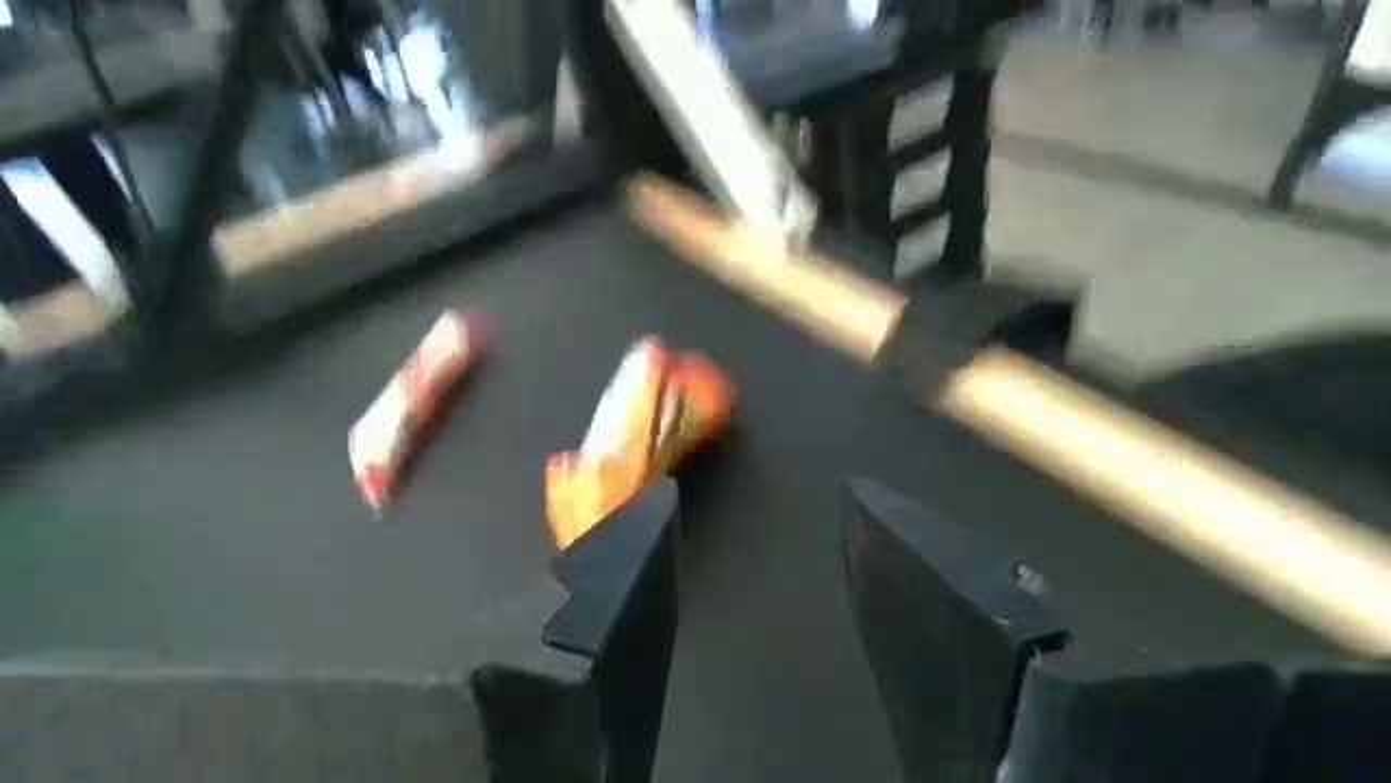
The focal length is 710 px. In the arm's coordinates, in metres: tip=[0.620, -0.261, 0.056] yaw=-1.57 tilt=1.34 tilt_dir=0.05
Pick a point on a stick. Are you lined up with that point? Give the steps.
Stick: at (414, 401)
Going straight down, the gripper lands at: (811, 700)
Gap right in the picture: about -0.116 m
Gap up in the picture: about 0.114 m
Picture right, in the arm's axes = (cos(yaw), sin(yaw)) = (cos(-1.57), sin(-1.57)) = (0.001, -1.000)
Picture up, in the arm's axes = (-sin(yaw), cos(yaw)) = (1.000, 0.001)
Move = gap right * picture right + gap up * picture up = -0.116 * (0.001, -1.000) + 0.114 * (1.000, 0.001) = (0.114, 0.116) m
Goal = tip + move = (0.620, -0.261) + (0.114, 0.116) = (0.734, -0.145) m
Distance to move = sqrt(0.114^2 + 0.116^2) = 0.163 m
Lined up (within 0.02 m)? 0.163 >= 0.02, so no
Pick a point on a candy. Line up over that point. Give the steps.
Candy: at (642, 425)
Going straight down, the gripper lands at: (811, 700)
Gap right in the picture: about -0.029 m
Gap up in the picture: about 0.059 m
Picture right, in the arm's axes = (cos(yaw), sin(yaw)) = (cos(-1.57), sin(-1.57)) = (0.001, -1.000)
Picture up, in the arm's axes = (-sin(yaw), cos(yaw)) = (1.000, 0.001)
Move = gap right * picture right + gap up * picture up = -0.029 * (0.001, -1.000) + 0.059 * (1.000, 0.001) = (0.059, 0.029) m
Goal = tip + move = (0.620, -0.261) + (0.059, 0.029) = (0.679, -0.232) m
Distance to move = sqrt(0.059^2 + 0.029^2) = 0.066 m
Lined up to begin with (within 0.02 m)? 0.066 >= 0.02, so no
